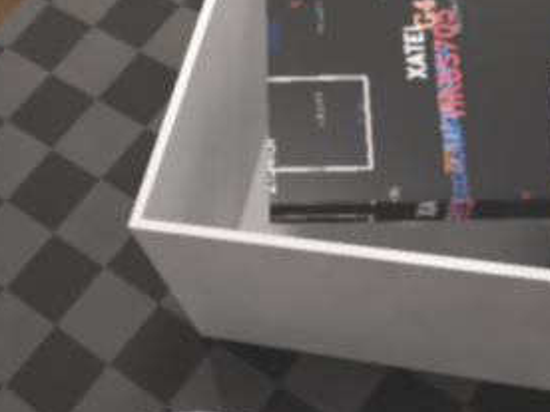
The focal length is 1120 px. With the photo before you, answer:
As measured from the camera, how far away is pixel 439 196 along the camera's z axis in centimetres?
68.8

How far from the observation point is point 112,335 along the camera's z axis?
852 mm

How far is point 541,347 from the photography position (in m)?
0.700

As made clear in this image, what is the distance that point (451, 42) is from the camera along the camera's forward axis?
0.742 meters

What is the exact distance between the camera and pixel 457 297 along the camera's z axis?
2.182ft

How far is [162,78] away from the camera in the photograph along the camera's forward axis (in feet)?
3.170

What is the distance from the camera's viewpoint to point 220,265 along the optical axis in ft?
2.331

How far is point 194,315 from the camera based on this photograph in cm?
80.2

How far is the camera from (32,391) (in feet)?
2.764
